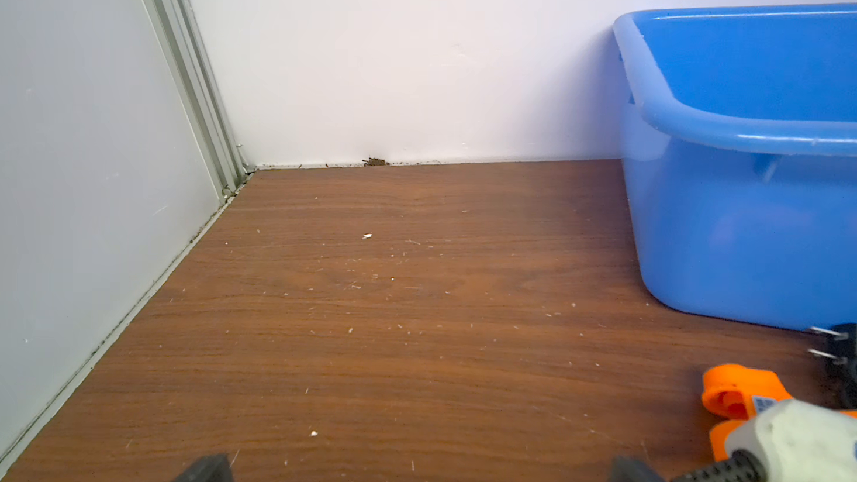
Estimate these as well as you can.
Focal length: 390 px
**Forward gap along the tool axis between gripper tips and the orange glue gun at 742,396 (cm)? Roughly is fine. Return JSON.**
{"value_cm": 8}

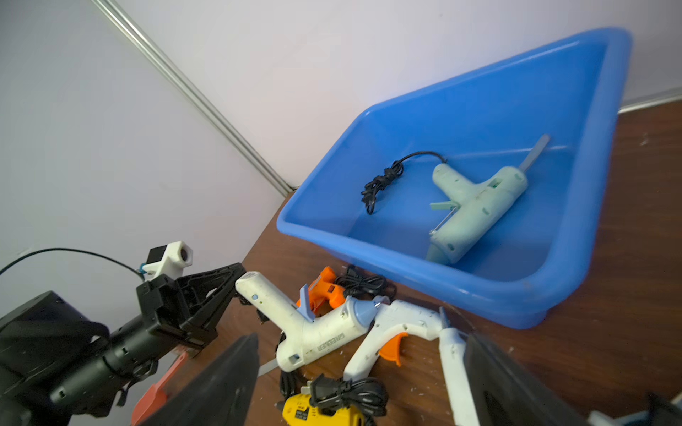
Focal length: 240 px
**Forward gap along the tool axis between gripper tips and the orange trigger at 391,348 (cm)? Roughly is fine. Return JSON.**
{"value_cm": 12}

